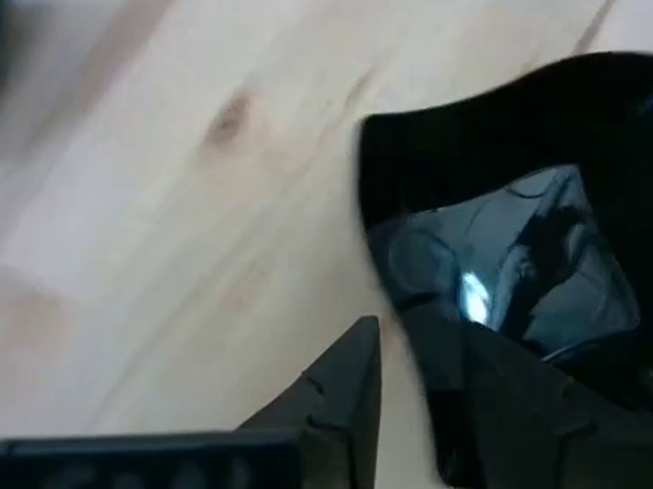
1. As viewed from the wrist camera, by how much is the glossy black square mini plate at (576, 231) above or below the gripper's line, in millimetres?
up by 18 millimetres
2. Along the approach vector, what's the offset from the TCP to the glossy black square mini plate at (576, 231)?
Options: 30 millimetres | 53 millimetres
30 millimetres
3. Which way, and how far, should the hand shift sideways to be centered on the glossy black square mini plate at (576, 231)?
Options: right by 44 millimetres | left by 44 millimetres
right by 44 millimetres
